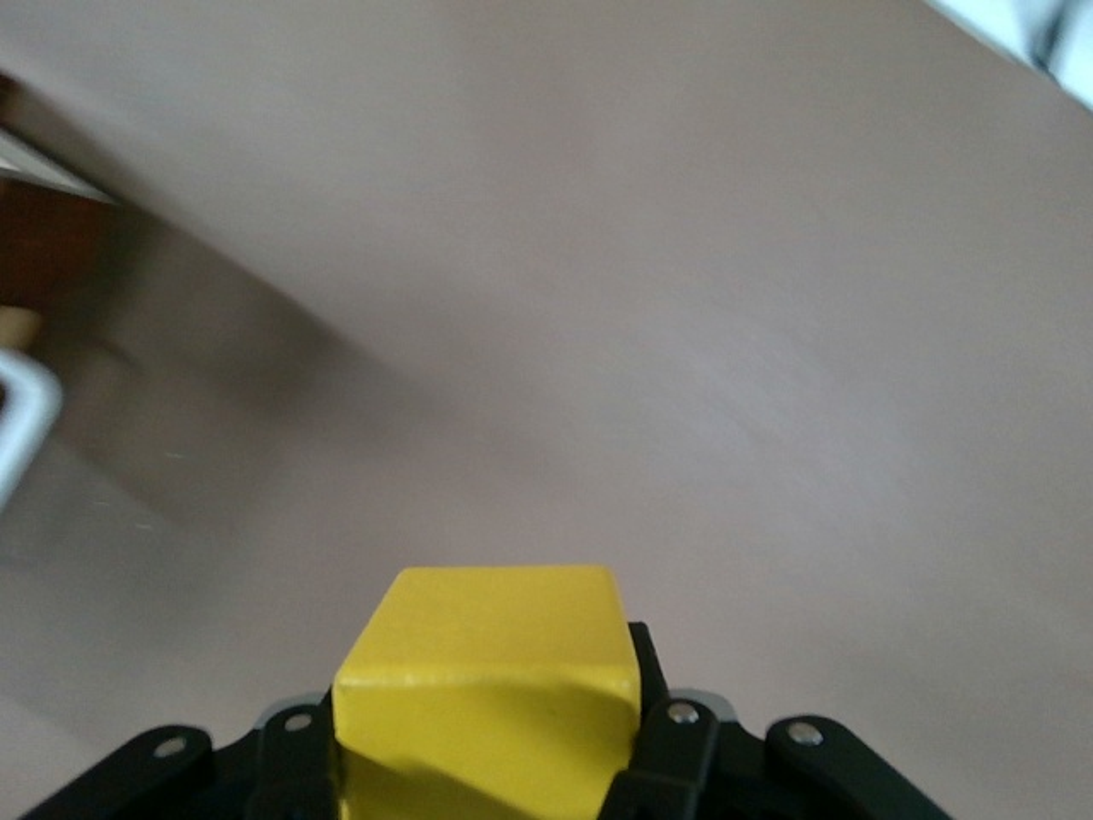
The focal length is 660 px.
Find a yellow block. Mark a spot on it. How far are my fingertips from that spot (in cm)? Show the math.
Where the fingertips would meet: at (507, 653), depth ≈ 16.4 cm
Yellow block: at (487, 687), depth ≈ 10.5 cm
Forward = object depth - fingertip depth = 10.5 - 16.4 = -5.9 cm
Right of the fingertips ≈ 0.1 cm
Down from the fingertips ≈ -1.6 cm
Total distance = √(forward² + right² + down²) = √((-5.9)² + 0.1² + (-1.6)²) = 6.1 cm
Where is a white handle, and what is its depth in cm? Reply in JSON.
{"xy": [31, 388], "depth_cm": 29.7}
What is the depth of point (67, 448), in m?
0.44
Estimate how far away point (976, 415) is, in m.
0.43
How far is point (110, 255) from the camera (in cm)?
42.6
